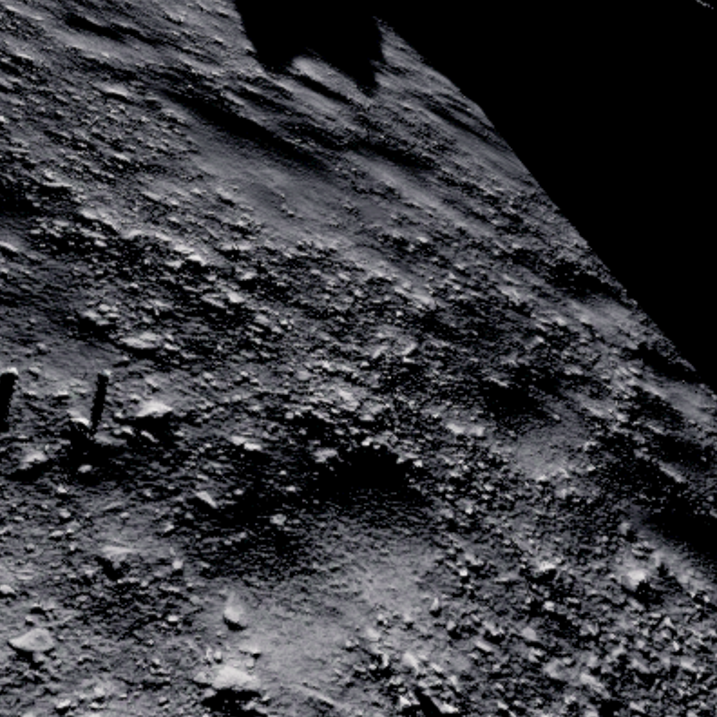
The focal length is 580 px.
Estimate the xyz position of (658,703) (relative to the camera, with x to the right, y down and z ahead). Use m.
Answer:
(1.15, 1.33, 2.37)

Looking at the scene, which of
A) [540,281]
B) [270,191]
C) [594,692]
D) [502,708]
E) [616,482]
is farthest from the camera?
[540,281]

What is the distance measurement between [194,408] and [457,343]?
187 cm

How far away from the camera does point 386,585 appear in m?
2.10

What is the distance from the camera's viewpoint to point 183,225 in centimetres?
305

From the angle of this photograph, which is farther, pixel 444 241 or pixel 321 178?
pixel 444 241

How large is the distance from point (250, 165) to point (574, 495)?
9.43ft

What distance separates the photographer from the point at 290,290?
123 inches

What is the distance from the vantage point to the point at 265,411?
2.40 metres

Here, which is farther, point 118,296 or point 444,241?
point 444,241

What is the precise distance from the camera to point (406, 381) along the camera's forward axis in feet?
10.0

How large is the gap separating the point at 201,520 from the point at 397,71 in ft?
25.5

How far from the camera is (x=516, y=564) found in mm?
2521

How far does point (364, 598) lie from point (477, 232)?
12.5 ft

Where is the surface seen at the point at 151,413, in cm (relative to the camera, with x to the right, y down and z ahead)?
(-78, 20, 210)

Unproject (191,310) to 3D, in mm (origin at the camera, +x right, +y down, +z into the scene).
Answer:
(-778, -224, 2604)

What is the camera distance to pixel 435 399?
3071 mm

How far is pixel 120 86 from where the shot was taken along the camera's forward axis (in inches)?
151

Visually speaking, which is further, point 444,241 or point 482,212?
point 482,212

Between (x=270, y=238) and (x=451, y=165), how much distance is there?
3.44 m

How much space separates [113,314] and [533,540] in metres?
2.09

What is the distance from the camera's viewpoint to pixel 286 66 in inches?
234

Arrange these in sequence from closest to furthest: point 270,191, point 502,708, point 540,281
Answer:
point 502,708, point 270,191, point 540,281
